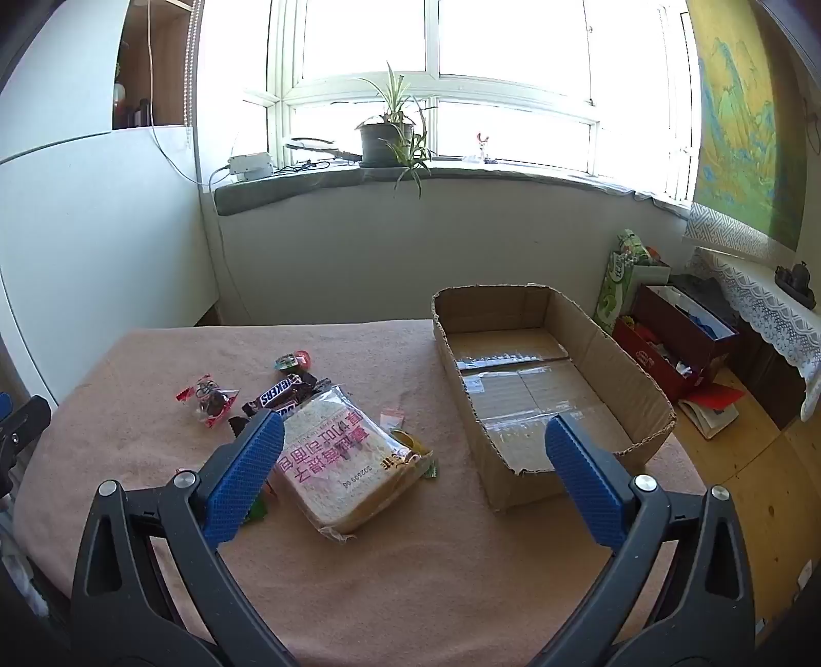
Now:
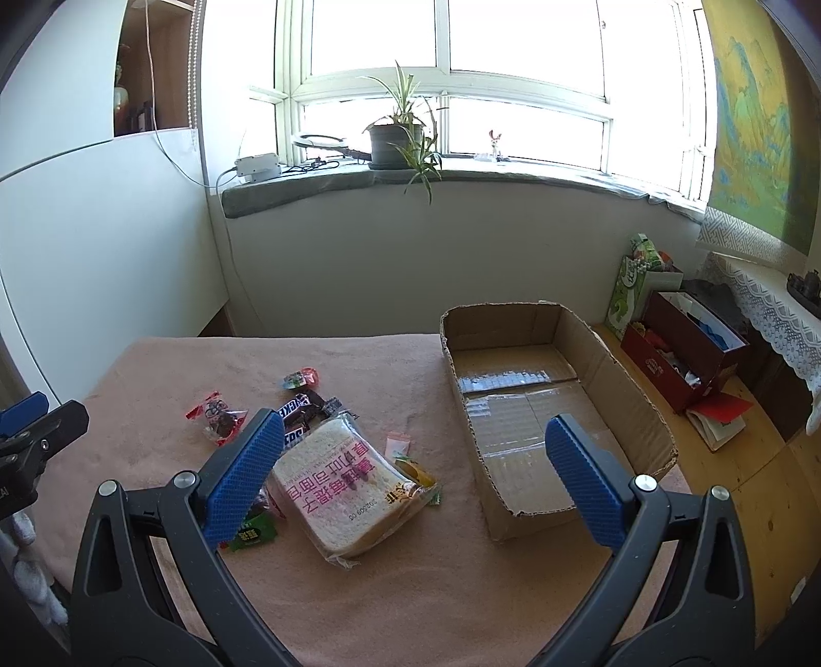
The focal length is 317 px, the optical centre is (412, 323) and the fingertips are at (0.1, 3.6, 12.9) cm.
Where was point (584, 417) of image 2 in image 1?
[578, 394]
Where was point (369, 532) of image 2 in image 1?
[364, 502]
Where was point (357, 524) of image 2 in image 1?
[351, 494]
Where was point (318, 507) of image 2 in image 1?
[310, 476]
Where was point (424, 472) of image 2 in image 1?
[420, 443]
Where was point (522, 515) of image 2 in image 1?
[524, 473]
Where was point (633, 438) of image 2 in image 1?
[629, 410]
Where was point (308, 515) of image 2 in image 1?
[299, 487]
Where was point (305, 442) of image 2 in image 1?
[297, 415]
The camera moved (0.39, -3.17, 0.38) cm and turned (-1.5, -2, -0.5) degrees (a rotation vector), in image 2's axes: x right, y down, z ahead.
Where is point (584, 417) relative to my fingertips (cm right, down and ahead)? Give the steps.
In image 1: (578, 394)
Lens distortion: too large to triangulate
Estimated depth ≈ 29.4 cm
Right of the camera ≈ 18.6 cm
Down from the camera ≈ 10.1 cm
Offset = (right, down, depth) - fingertips = (18.6, 10.1, 29.4) - (0.1, 3.6, 12.9) = (18.5, 6.5, 16.5) cm
Between the fingers? no
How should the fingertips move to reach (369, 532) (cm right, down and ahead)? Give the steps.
In image 1: (364, 502)
Lens distortion: too large to triangulate
Estimated depth ≈ 18.0 cm
Right of the camera ≈ -2.9 cm
Down from the camera ≈ 14.2 cm
Offset = (right, down, depth) - fingertips = (-2.9, 14.2, 18.0) - (0.1, 3.6, 12.9) = (-3.0, 10.6, 5.1) cm
Between the fingers? no
